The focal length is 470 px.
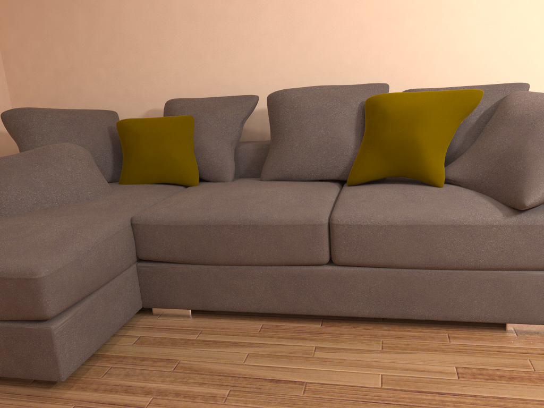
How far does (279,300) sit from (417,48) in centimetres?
201

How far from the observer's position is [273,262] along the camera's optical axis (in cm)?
223

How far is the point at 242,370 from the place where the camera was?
196 cm

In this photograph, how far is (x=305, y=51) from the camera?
335 centimetres

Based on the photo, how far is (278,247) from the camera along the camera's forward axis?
2.20m

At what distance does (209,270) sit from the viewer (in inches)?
91.6

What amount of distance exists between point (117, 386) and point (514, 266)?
1716 millimetres

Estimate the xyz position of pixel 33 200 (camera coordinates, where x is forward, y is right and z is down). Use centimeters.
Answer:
(247, -125, -2)

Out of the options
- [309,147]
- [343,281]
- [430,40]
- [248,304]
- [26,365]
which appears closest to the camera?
[26,365]

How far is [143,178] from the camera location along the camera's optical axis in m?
3.03

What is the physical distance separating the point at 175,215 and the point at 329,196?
79cm

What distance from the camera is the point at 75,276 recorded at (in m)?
1.93

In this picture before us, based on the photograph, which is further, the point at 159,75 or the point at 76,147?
the point at 159,75

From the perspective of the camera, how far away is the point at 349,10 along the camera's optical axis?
127 inches

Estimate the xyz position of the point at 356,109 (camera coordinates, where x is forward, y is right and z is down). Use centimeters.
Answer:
(279, 50, -56)

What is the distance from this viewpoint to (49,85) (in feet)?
12.7

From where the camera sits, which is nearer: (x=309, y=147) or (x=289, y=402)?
(x=289, y=402)

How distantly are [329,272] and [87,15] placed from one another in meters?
2.87

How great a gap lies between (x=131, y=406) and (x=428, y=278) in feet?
4.37

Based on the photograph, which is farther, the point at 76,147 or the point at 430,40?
the point at 430,40

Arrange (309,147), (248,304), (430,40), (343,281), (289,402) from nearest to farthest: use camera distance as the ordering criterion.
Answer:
(289,402)
(343,281)
(248,304)
(309,147)
(430,40)

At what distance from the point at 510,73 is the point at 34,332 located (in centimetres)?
310

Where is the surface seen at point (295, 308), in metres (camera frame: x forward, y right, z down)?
(2.27, 0.11, 0.51)
